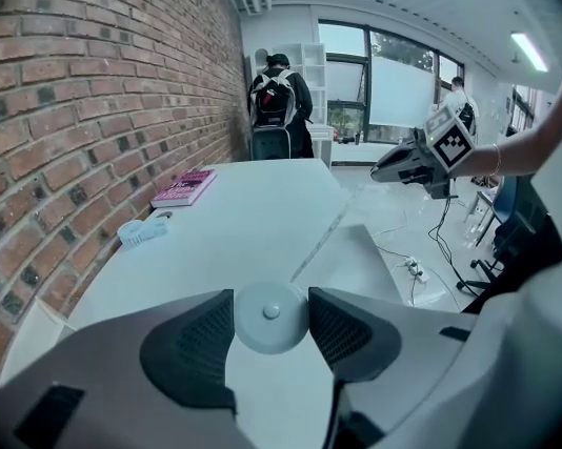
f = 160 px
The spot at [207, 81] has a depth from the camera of 74 cm.
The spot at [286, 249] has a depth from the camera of 30 cm.
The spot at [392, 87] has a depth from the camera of 205 cm.
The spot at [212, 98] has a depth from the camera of 83 cm.
